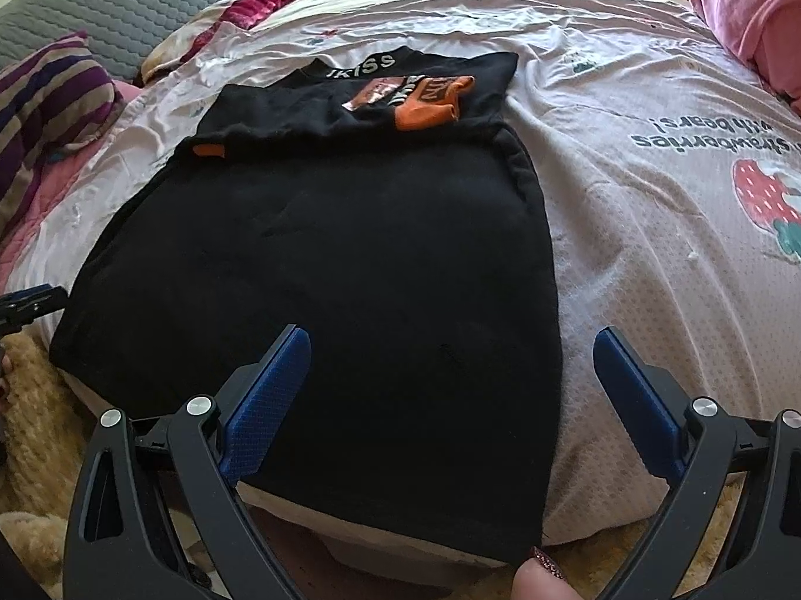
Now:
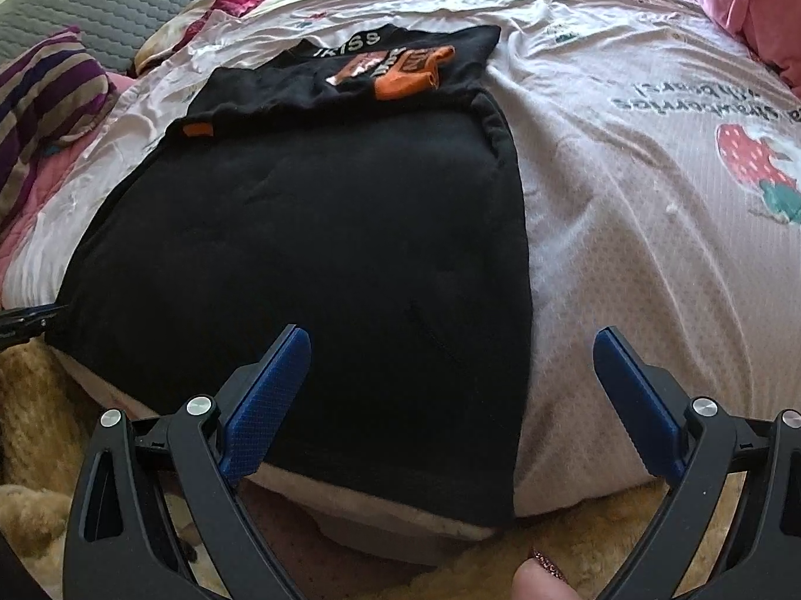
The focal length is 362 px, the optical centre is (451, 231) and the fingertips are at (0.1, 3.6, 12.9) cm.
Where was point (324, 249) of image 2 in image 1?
[348, 290]
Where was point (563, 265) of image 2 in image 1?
[593, 316]
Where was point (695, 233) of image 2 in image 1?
[714, 278]
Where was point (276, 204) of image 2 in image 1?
[295, 238]
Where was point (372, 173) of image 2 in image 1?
[396, 211]
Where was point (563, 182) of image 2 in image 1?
[591, 229]
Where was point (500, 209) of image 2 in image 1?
[529, 256]
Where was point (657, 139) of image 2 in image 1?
[678, 181]
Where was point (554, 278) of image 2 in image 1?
[584, 328]
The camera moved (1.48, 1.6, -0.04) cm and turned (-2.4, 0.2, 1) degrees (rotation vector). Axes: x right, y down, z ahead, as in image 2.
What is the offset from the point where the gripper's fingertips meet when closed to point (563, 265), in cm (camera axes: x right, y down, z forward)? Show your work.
In image 1: (593, 316)
Lens distortion: too large to triangulate
Depth ~ 15.6 cm
Right of the camera ~ 5.0 cm
Down from the camera ~ 1.5 cm
Offset = (right, down, depth) - fingertips = (5.0, 1.5, 15.6) - (0.1, 3.6, 12.9) = (4.9, -2.1, 2.7) cm
Is that point where the fingertips would close? no
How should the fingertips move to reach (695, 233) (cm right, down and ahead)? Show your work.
In image 1: (714, 278)
Lens distortion: too large to triangulate
Depth ~ 16.1 cm
Right of the camera ~ 13.0 cm
Down from the camera ~ 0.1 cm
Offset = (right, down, depth) - fingertips = (13.0, 0.1, 16.1) - (0.1, 3.6, 12.9) = (12.9, -3.5, 3.2) cm
Is that point where the fingertips would close? no
